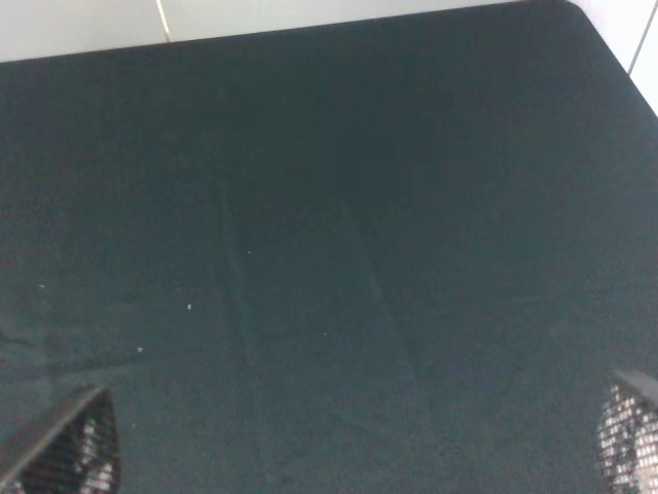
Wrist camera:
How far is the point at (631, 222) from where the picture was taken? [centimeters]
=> 47.7 cm
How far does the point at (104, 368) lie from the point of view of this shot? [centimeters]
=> 40.7 cm
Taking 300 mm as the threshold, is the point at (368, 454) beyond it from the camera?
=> yep
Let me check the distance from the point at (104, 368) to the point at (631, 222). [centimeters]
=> 39.1 cm
